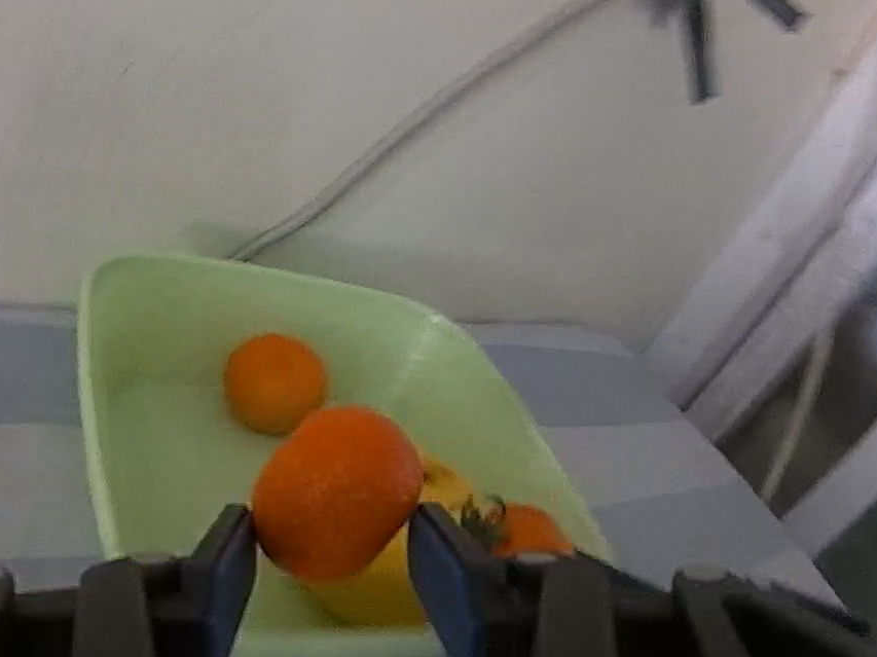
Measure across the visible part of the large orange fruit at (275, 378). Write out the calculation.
Real size ≈ 4.0 cm
Opposite edges: (233, 415), (311, 349)
Size in pixels = √((311 − 233)² + (415 − 349)²) = 102 px
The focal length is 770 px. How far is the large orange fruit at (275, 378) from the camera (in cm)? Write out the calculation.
Distance from the camera = focal length × real size ÷ size in pixels = 770 × 4.0 ÷ 102 = 30.2 cm
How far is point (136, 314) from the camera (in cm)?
28.8
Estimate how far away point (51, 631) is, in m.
0.087
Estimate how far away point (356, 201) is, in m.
0.360
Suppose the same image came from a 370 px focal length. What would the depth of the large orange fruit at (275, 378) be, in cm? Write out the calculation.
Distance from the camera = focal length × real size ÷ size in pixels = 370 × 4.0 ÷ 102 = 14.5 cm
